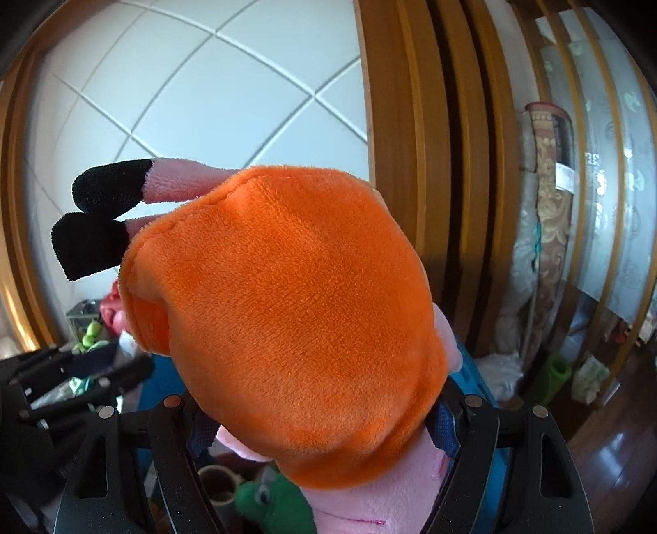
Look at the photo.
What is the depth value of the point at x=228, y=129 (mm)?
573 mm

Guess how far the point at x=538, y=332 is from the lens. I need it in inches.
28.8 in

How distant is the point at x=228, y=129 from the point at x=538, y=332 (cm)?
130.0 cm

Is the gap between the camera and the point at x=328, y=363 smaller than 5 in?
yes

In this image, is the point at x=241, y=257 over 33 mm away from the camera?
yes

